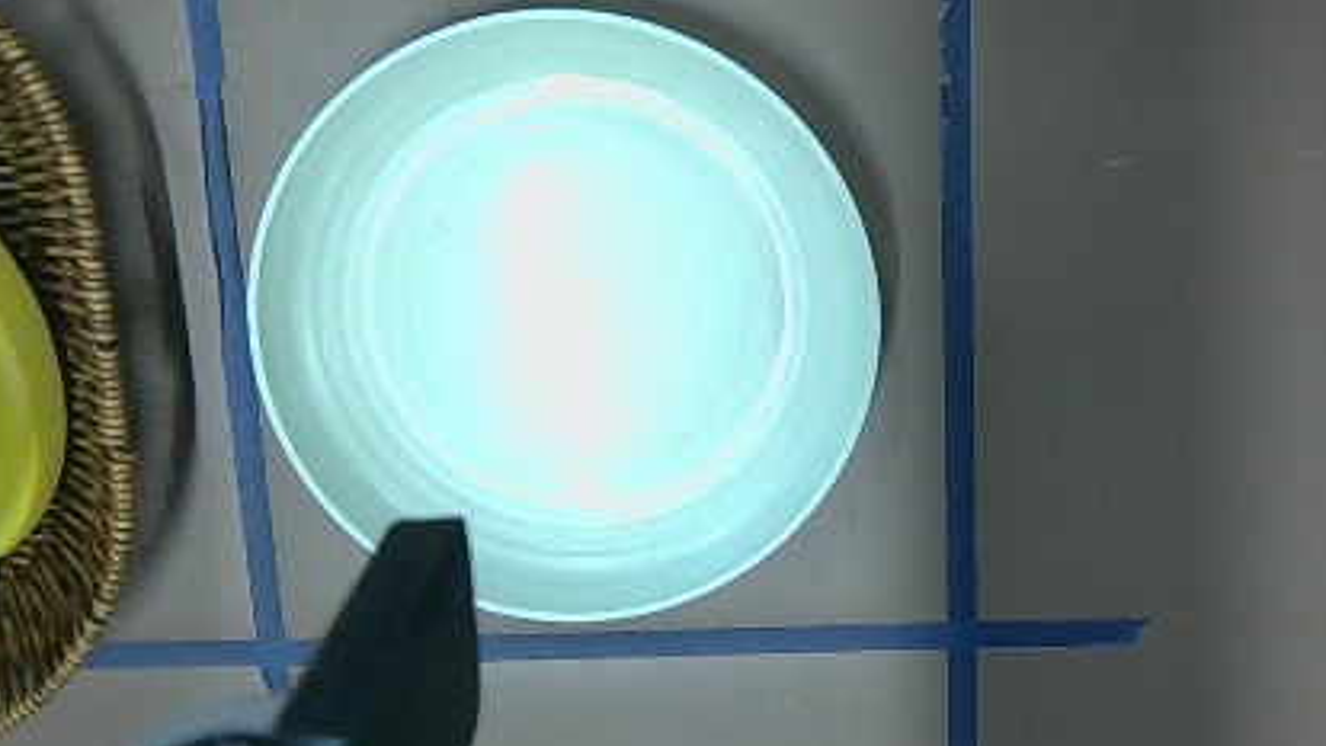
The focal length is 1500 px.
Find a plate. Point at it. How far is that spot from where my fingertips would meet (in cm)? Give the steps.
Where the fingertips would meet: at (919, 559), depth ≈ 15.9 cm
Plate: at (568, 280), depth ≈ 48.2 cm
Forward = object depth − fingertip depth = 48.2 − 15.9 = 32.3 cm
Right of the fingertips ≈ -8.9 cm
Down from the fingertips ≈ -1.1 cm
Straight-line distance = √(forward² + right² + down²) = √(32.3² + (-8.9)² + (-1.1)²) = 33.5 cm
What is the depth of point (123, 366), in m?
0.50
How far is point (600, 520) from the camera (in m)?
0.50
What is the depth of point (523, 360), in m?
0.49
